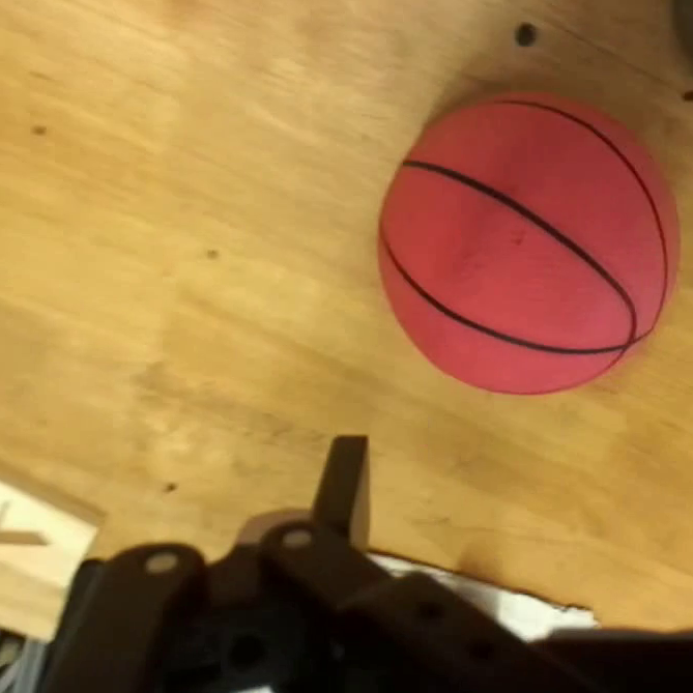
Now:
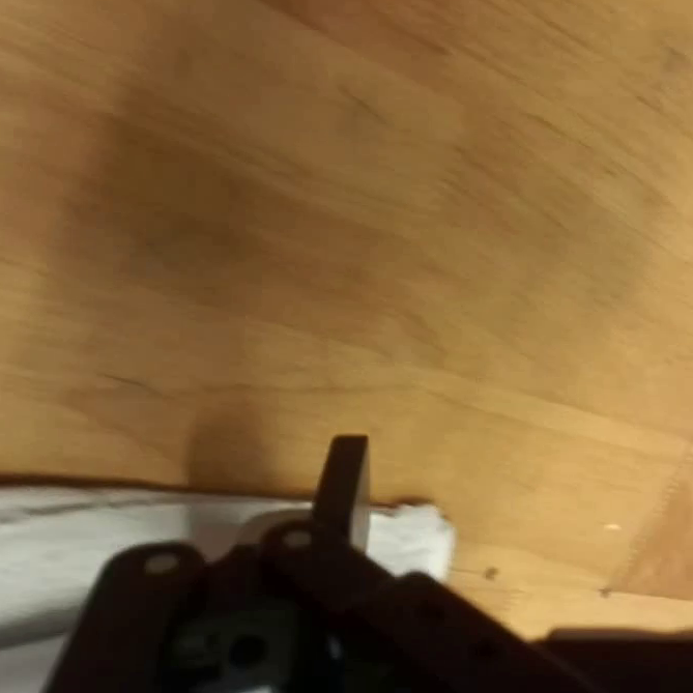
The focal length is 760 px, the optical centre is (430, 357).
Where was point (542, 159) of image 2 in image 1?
[671, 442]
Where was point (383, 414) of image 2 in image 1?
[566, 556]
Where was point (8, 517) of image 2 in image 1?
hidden
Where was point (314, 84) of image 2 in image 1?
[547, 403]
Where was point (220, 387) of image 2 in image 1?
[482, 529]
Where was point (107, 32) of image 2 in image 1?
[458, 382]
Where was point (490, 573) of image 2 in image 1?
hidden
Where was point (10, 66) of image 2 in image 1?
[419, 393]
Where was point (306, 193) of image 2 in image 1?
[537, 448]
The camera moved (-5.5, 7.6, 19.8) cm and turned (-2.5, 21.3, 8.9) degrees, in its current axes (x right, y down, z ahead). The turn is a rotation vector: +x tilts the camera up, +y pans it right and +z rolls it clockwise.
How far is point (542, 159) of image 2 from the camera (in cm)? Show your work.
Match in image 1: (671, 442)
Lens distortion: small
With the camera's turn undone = (671, 442) rotated by (2.5, -21.3, -8.9) degrees = (389, 390)
Disparity in y = 390 − 159 = 231 px
Pixels from centre = 390 − 357 = 33 px
Depth = (focal length × move down − pixels from centre × move ahead) / disparity = (760 × 7.6 − 33 × 19.8) / 231 = (5776 − 653.4) / 231 = 5122.6 / 231 = 22.2 cm
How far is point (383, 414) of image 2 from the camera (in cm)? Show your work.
Match in image 1: (566, 556)
Lens distortion: small
With the camera's turn undone = (566, 556) rotated by (2.5, -21.3, -8.9) degrees = (308, 519)
Disparity in y = 519 − 414 = 105 px
Pixels from centre = 519 − 357 = 162 px
Depth = (focal length × move down − pixels from centre × move ahead) / disparity = (760 × 7.6 − 162 × 19.8) / 105 = (5776 − 3207.6) / 105 = 2568.4 / 105 = 24.5 cm
